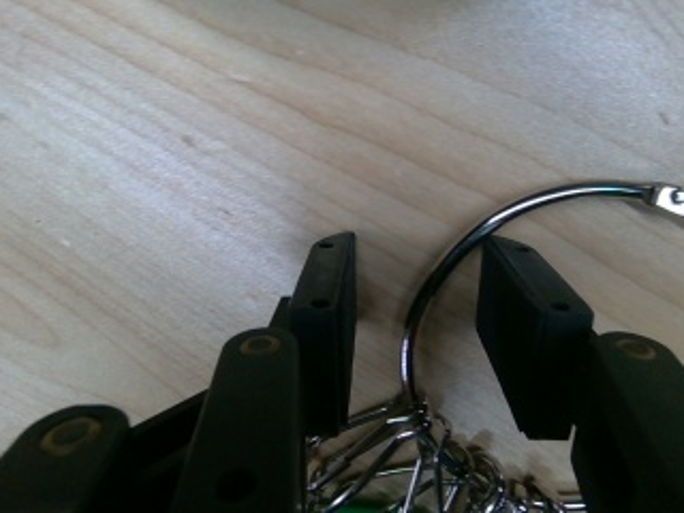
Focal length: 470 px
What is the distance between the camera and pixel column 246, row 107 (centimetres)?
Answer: I'd say 10.1 centimetres.
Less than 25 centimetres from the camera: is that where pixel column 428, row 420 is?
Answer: Yep
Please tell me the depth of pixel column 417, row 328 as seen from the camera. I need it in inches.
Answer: I'd say 4.3 inches.
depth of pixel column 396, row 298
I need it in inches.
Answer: About 4.3 inches.
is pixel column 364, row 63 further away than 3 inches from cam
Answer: Yep
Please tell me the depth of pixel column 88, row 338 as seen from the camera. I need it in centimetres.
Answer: Roughly 11.9 centimetres from the viewpoint.
